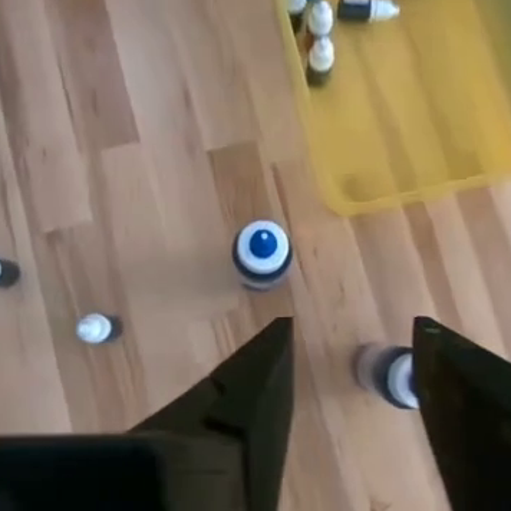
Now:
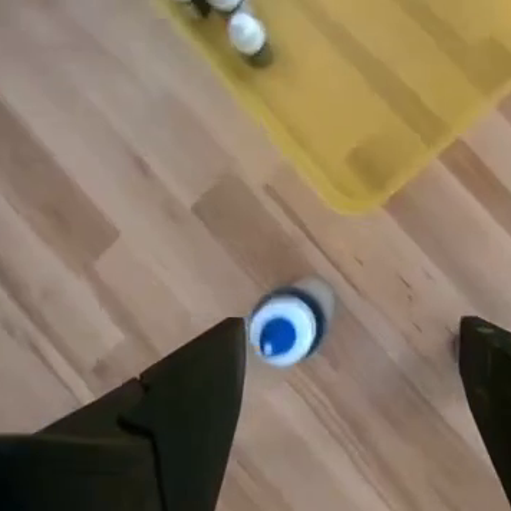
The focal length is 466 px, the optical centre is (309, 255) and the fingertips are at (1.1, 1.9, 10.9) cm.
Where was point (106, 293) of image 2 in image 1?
[98, 178]
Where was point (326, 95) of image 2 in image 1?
[349, 127]
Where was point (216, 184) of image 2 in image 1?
[238, 144]
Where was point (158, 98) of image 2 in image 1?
[228, 64]
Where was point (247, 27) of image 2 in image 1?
[327, 50]
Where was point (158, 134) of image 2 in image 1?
[214, 86]
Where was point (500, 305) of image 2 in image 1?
[402, 335]
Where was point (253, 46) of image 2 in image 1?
[323, 65]
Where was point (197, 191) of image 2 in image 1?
[220, 142]
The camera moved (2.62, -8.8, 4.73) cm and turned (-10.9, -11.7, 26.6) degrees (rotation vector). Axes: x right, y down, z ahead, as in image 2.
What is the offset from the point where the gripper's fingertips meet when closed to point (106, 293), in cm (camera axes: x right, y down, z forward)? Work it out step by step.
In image 1: (98, 178)
Lens distortion: small
Without the rotation = (98, 178) rotated by (10.9, 11.7, -26.6) degrees = (166, 175)
Parallax in y = 175 - 293 = -118 px
Pixels from centre = 175 - 255 = -80 px
Depth = (focal length * move down - pixels from centre * move ahead) / parallax = (466 * (-8.8) - (-80) * 4.73) / (-118) = (-4100.8 - (-378.4)) / (-118) = -3722.4 / (-118) = 31.5 cm
Right of the camera = (x - centre x) * depth / focal length = (106 - 309) * 31.5 / 466 = -13.7 cm
Down from the camera = (y - centre y) * depth / focal length = (293 - 255) * 31.5 / 466 = 2.6 cm
Offset = (right, down, depth) - fingertips = (-13.7, 2.6, 31.5) - (1.1, 1.9, 10.9) = (-14.8, 0.7, 20.6) cm
Would the fingertips close on that exact spot? no
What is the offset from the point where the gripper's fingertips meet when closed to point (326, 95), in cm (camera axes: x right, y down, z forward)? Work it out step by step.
In image 1: (349, 127)
Lens distortion: small
Without the rotation = (349, 127) rotated by (10.9, 11.7, -26.6) degrees = (360, -5)
Parallax in y = -5 - 95 = -100 px
Pixels from centre = -5 - 255 = -260 px
Depth = (focal length * move down - pixels from centre * move ahead) / parallax = (466 * (-8.8) - (-260) * 4.73) / (-100) = (-4100.8 - (-1229.8)) / (-100) = -2871 / (-100) = 28.7 cm
Right of the camera = (x - centre x) * depth / focal length = (326 - 309) * 28.7 / 466 = 1.0 cm
Down from the camera = (y - centre y) * depth / focal length = (95 - 255) * 28.7 / 466 = -9.9 cm
Offset = (right, down, depth) - fingertips = (1.0, -9.9, 28.7) - (1.1, 1.9, 10.9) = (-0.1, -11.8, 17.8) cm
Would the fingertips close on that exact spot? no
